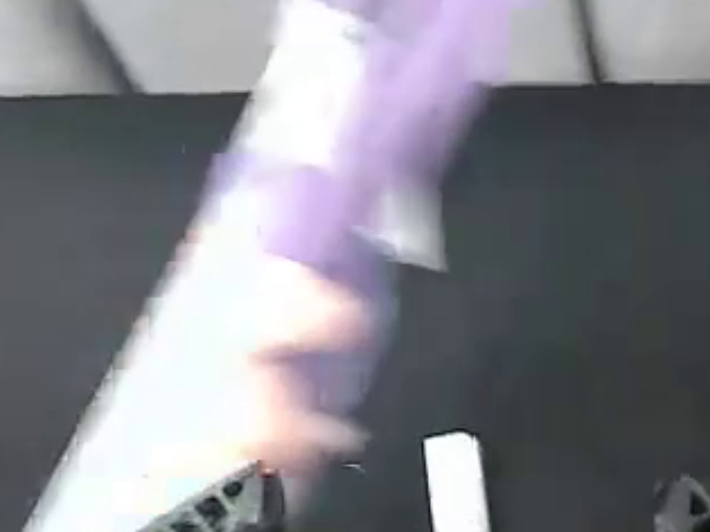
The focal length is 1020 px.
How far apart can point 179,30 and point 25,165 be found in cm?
12.5

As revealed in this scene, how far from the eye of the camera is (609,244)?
0.46 m

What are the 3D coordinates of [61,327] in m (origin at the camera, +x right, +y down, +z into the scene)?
(-0.157, 0.033, 0.546)

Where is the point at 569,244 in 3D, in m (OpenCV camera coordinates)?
(0.097, -0.010, 0.462)

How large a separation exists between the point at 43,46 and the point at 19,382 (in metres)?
0.25

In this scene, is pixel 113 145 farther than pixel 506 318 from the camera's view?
Yes

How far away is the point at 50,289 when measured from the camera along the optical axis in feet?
1.85

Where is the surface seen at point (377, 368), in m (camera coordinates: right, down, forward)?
(0.010, 0.047, 0.462)

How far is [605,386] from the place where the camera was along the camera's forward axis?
419 mm

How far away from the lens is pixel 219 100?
60.2cm

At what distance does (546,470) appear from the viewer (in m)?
0.41

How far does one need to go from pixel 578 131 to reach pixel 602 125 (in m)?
0.01

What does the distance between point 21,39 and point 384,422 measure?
395 millimetres

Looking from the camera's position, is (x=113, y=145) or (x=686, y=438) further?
(x=113, y=145)

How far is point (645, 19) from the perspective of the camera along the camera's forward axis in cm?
55.7

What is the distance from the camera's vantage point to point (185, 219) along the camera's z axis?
0.56m

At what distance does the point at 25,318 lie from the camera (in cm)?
55.8

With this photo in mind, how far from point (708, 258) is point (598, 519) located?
0.12m

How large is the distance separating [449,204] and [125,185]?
20.1cm

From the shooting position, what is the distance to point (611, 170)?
47.6cm
